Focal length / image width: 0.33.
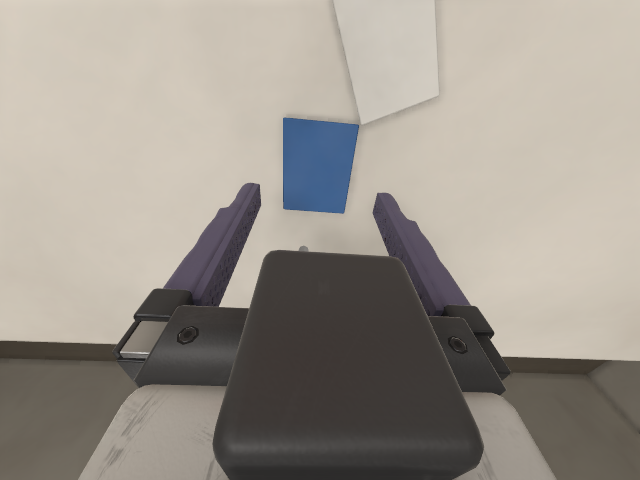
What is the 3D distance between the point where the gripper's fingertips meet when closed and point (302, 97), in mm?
78

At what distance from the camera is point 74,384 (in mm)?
1743

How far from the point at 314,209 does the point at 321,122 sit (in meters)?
0.076

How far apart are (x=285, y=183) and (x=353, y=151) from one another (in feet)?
0.214

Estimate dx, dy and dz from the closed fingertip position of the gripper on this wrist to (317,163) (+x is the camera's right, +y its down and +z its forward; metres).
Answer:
(-0.001, -0.036, 0.034)

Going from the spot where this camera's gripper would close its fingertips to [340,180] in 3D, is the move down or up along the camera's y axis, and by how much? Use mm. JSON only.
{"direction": "up", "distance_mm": 24}

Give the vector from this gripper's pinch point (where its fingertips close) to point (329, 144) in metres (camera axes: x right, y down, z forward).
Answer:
(0.009, -0.049, 0.025)

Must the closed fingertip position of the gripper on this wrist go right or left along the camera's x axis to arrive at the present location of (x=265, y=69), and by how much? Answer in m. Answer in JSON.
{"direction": "left", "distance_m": 0.037}

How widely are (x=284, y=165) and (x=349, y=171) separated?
57 mm

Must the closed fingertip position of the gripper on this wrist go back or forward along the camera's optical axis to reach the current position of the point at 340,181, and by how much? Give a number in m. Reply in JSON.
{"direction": "forward", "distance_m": 0.043}

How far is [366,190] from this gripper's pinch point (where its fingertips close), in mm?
70

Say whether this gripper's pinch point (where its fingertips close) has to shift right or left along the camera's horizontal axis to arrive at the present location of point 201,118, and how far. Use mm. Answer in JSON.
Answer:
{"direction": "left", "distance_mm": 91}

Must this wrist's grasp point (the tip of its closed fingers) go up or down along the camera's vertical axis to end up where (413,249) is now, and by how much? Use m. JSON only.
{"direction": "down", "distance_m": 0.034}

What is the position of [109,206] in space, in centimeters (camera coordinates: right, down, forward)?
(-20.2, -3.2, 22.4)

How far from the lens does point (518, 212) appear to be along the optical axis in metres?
0.234

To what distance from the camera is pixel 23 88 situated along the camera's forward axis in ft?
0.553

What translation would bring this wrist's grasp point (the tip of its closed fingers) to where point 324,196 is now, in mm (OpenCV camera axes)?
(5, -11, 51)

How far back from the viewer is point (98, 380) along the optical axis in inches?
69.98

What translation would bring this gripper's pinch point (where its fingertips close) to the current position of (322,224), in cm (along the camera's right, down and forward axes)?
(0.4, 1.3, 7.3)

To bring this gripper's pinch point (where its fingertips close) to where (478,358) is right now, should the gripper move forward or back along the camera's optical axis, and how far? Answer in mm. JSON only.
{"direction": "back", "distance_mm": 109}
